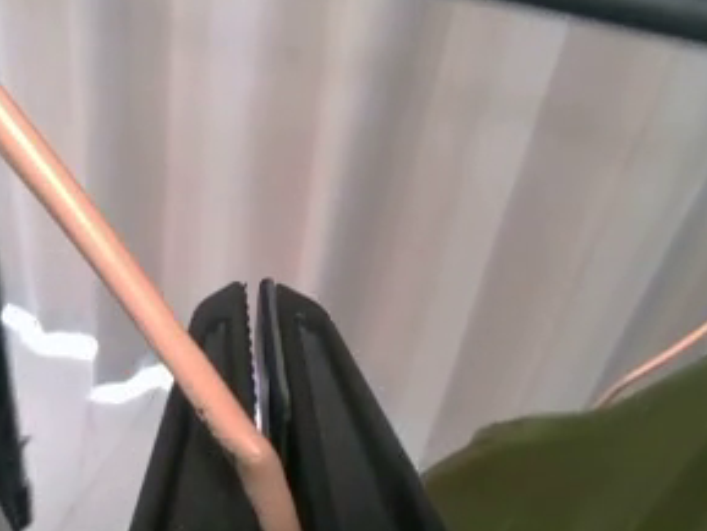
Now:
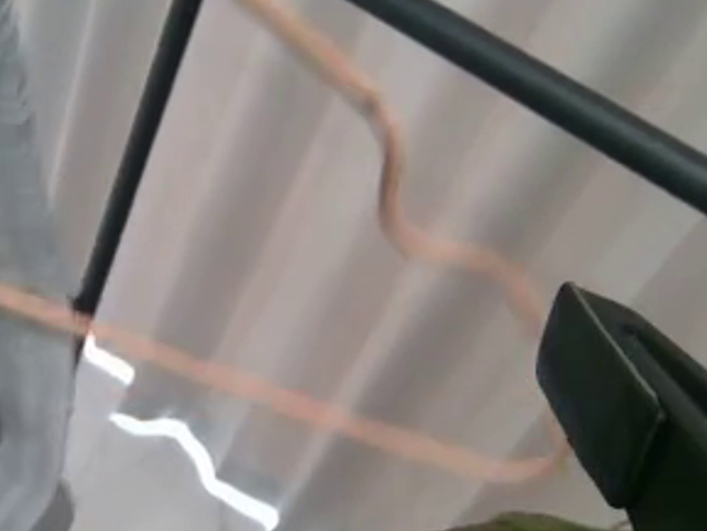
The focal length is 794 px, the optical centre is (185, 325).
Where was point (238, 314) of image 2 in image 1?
[169, 250]
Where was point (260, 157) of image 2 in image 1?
[125, 88]
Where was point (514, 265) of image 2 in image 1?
[418, 101]
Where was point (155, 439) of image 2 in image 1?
[141, 396]
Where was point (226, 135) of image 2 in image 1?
[82, 79]
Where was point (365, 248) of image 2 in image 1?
[265, 139]
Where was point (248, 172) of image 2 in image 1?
[119, 107]
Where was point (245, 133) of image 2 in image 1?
[100, 69]
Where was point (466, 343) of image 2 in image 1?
[399, 196]
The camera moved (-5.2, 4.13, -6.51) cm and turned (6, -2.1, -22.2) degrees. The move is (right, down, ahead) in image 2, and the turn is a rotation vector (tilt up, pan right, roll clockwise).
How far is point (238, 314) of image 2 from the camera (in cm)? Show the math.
Match in image 1: (169, 250)
Lens distortion: small
With the camera's turn undone = (169, 250) rotated by (-6, 2.1, 22.2) degrees = (211, 336)
Disparity in x = 211 - 238 = -27 px
Pixels from centre = 211 - 185 = 26 px
Depth = (focal length × move right - pixels from centre × move ahead) / disparity = (794 × (-5.2) - 26 × (-6.51)) / (-27) = (-4128.8 - (-169.26)) / (-27) = -3959.54 / (-27) = 146.6 cm
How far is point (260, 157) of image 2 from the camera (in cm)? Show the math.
Match in image 1: (125, 88)
Lens distortion: small
With the camera's turn undone = (125, 88) rotated by (-6, 2.1, 22.2) degrees = (231, 175)
Disparity in x = 231 - 260 = -29 px
Pixels from centre = 231 - 185 = 46 px
Depth = (focal length × move right - pixels from centre × move ahead) / disparity = (794 × (-5.2) - 46 × (-6.51)) / (-29) = (-4128.8 - (-299.46)) / (-29) = -3829.34 / (-29) = 132.0 cm
